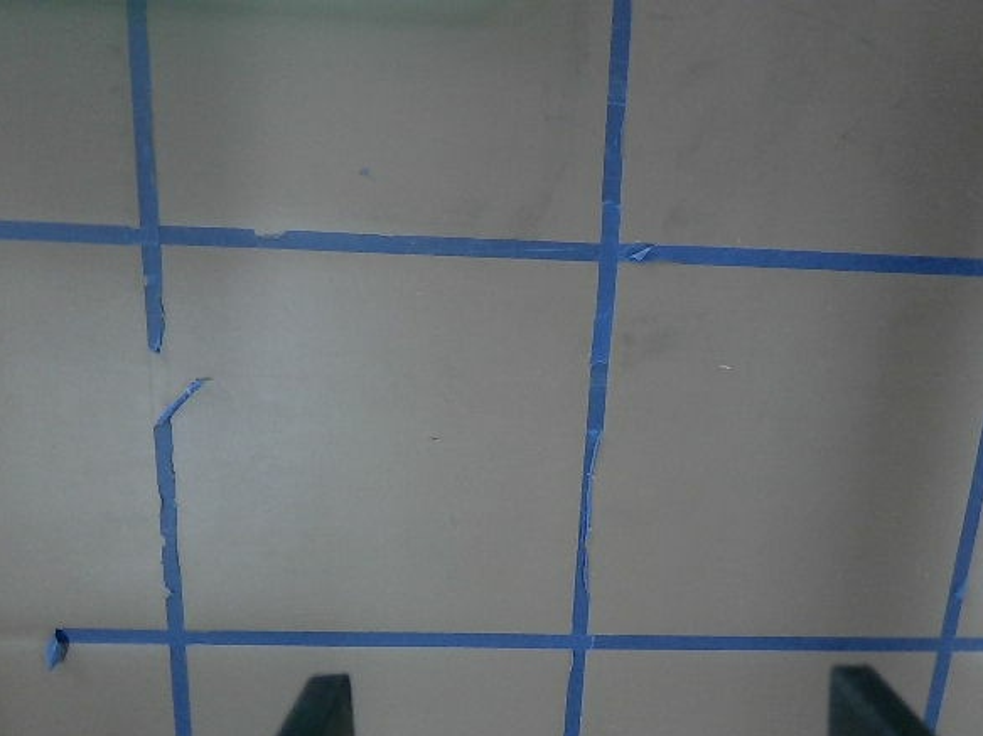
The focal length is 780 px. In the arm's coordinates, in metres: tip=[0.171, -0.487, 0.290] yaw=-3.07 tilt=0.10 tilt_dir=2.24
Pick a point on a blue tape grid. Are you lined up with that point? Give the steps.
Blue tape grid: pixel (150, 234)
Going straight down, the gripper lands at: (523, 414)
Gap right in the picture: about -0.193 m
Gap up in the picture: about 0.105 m
Picture right, in the arm's axes = (cos(yaw), sin(yaw)) = (cos(-3.07), sin(-3.07)) = (-0.997, -0.072)
Picture up, in the arm's axes = (-sin(yaw), cos(yaw)) = (0.072, -0.997)
Move = gap right * picture right + gap up * picture up = -0.193 * (-0.997, -0.072) + 0.105 * (0.072, -0.997) = (0.200, -0.091) m
Target = tip + move = (0.171, -0.487) + (0.200, -0.091) = (0.371, -0.578) m
Length of the move = sqrt(0.200^2 + (-0.091)^2) = 0.220 m
Lined up (within 0.02 m)? 0.220 >= 0.02, so no
